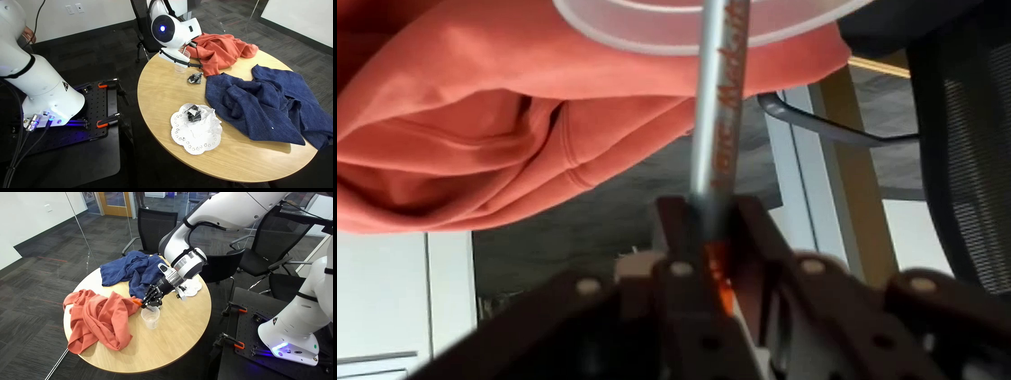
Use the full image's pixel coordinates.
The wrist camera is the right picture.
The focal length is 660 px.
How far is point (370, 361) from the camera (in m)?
2.646
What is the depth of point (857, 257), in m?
1.458
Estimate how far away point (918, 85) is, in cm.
116.0
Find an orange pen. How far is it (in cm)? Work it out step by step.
Location: (725, 49)
Edge pixels: (697, 92), (742, 96)
Size in pixels = √((742 − 697)² + (96 − 92)²) = 45 px
Actual size ≈ 1.0 cm
Depth = focal length × actual size / size in pixels = 660 × 1.0 / 45 = 14.7 cm
